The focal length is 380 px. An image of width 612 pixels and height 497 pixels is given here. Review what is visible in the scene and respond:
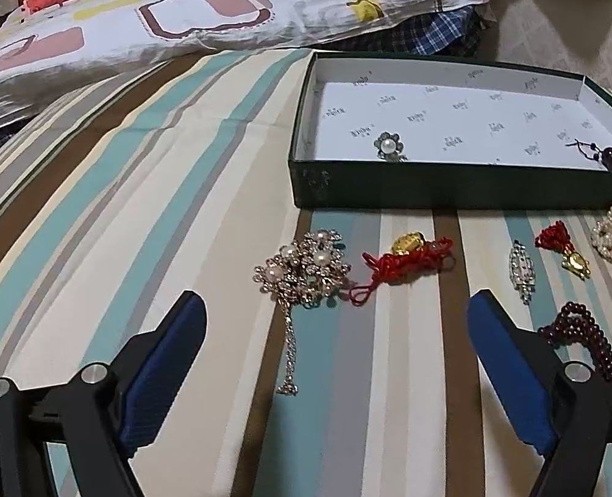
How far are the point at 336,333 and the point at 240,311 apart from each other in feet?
0.159

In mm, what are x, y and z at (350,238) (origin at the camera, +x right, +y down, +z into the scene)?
(25, -6, 215)

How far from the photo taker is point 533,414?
6.5 cm

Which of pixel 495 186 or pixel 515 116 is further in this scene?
pixel 515 116

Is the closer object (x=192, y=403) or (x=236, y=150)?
(x=192, y=403)

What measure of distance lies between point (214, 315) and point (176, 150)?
16.6 centimetres

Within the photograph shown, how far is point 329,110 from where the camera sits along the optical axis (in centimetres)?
32.3

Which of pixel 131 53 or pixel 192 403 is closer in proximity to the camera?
pixel 192 403

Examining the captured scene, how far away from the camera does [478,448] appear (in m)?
0.128

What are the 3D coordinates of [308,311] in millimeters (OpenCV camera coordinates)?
(1, 31, 183)

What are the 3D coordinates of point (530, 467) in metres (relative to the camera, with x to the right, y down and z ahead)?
(0.089, 0.096, 0.116)

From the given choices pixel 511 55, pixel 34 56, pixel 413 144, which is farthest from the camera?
pixel 511 55

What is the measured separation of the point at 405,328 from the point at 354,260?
0.049 m

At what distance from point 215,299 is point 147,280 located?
0.145 ft

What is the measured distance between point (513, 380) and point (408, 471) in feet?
0.246

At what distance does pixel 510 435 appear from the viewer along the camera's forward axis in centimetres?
12.8

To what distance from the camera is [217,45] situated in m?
0.553

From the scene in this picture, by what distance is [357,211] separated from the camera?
0.749 feet

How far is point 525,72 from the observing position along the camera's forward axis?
333 millimetres

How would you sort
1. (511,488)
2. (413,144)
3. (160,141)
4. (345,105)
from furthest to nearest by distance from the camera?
(345,105) > (160,141) > (413,144) > (511,488)

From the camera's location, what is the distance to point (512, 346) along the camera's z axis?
0.263 feet

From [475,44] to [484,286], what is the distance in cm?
105.0

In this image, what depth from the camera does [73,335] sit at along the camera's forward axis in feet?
0.570
